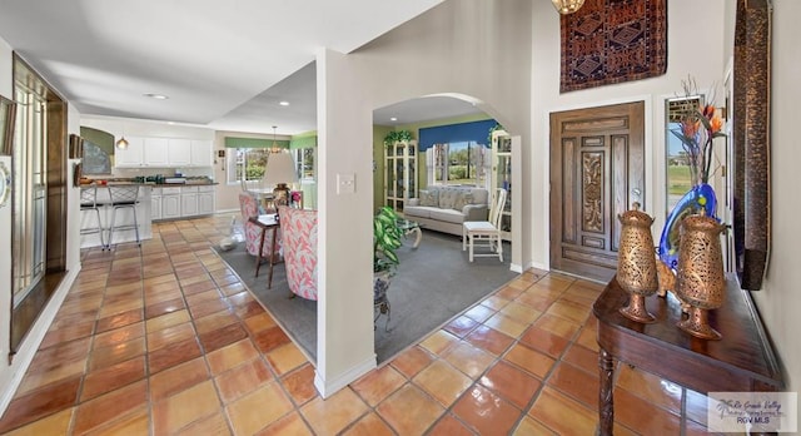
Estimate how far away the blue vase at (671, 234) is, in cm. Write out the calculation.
Edges: (715, 192), (658, 255)
True span ≈ 34.6 cm
Apparent span = √((715 - 658)² + (255 - 192)²) = 85 px
Focal length ≈ 310 px
Distance from the camera = focal length · true span / apparent span = 310 · 34.6 / 85 = 126.2 cm
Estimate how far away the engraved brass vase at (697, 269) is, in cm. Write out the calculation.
Edges: (701, 214), (701, 339)
True span ≈ 37.7 cm
Apparent span = 339 - 214 = 125 px
Distance from the camera = focal length · true span / apparent span = 310 · 37.7 / 125 = 93.5 cm
